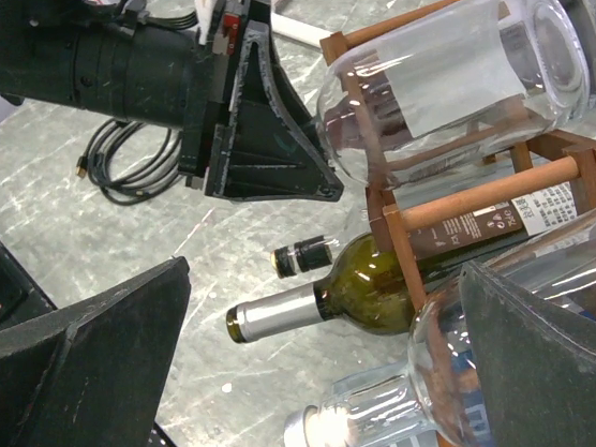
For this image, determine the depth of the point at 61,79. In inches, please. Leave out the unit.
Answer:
9.8
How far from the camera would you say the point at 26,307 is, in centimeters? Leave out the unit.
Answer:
63.2
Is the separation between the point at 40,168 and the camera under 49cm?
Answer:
Nope.
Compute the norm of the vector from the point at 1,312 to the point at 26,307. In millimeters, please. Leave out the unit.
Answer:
30
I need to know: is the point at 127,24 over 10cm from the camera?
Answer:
Yep.
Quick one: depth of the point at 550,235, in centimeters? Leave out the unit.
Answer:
20.9
